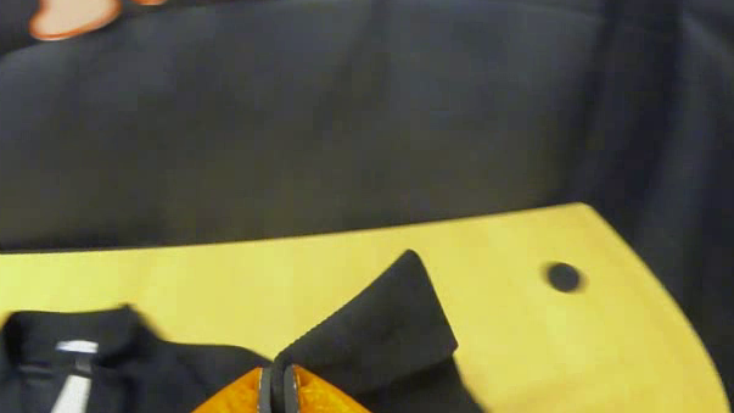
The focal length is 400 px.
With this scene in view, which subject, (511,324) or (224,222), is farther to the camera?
(224,222)

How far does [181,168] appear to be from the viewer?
47.7 centimetres

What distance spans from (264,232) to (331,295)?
189mm

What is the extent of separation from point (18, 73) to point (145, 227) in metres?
0.315

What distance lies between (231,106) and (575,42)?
0.513 meters

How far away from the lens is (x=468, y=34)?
0.472m

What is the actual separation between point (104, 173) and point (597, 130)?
2.513 feet

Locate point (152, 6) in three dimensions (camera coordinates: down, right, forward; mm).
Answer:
(-272, -225, 363)

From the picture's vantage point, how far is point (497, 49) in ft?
1.603

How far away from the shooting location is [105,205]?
18.50 inches

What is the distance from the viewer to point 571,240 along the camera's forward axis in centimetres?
50.1

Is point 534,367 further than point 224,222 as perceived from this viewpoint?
No

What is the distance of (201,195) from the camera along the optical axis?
1.651 ft

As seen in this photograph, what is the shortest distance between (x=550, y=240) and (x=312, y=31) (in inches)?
16.56

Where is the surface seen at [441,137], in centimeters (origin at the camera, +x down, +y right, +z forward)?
(-10.6, 10.4, 53.5)

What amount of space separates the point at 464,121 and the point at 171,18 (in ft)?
1.303

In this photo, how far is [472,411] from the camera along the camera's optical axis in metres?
0.283

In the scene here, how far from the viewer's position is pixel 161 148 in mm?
455

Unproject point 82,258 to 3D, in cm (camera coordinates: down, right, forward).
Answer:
(7.6, -38.1, 43.9)

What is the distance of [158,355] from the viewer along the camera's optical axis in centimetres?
30.0
